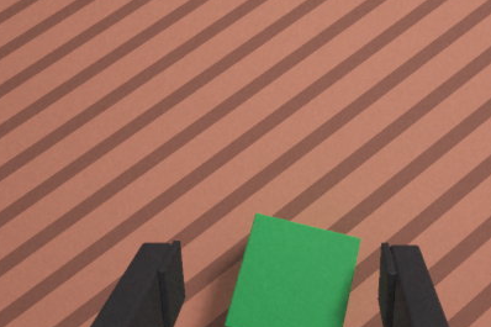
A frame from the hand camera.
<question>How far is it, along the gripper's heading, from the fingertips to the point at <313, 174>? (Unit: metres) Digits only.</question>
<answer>0.062</answer>
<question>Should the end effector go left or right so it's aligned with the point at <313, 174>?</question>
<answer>right</answer>
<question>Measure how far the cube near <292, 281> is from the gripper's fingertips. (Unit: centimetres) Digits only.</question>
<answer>1.0</answer>
